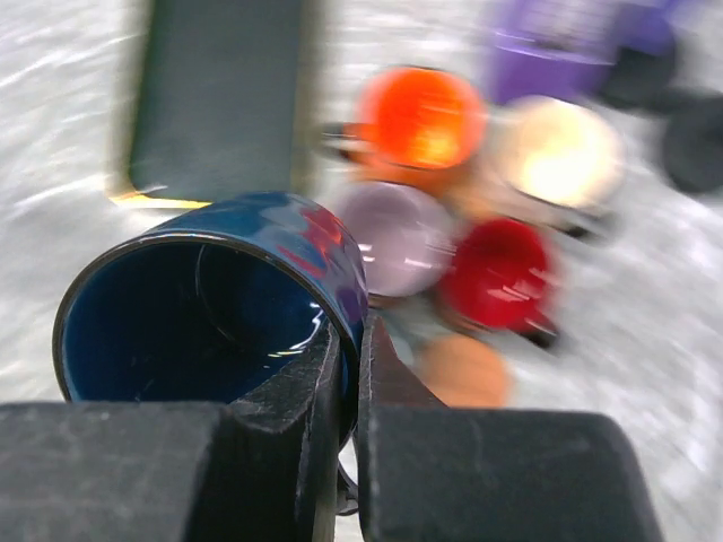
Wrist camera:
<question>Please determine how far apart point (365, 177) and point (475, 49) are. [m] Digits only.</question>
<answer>0.181</answer>
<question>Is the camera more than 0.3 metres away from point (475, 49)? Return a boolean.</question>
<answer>true</answer>
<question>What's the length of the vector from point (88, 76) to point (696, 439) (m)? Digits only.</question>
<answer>0.691</answer>
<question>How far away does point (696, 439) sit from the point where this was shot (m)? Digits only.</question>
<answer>0.402</answer>
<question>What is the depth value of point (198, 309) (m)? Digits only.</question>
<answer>0.185</answer>
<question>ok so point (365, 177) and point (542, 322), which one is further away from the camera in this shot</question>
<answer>point (365, 177)</answer>
